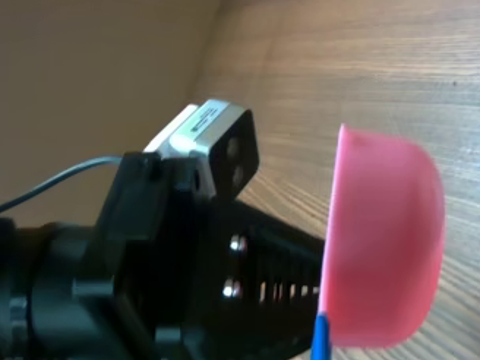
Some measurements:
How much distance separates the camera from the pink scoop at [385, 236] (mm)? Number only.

130

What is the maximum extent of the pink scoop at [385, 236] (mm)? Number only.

63

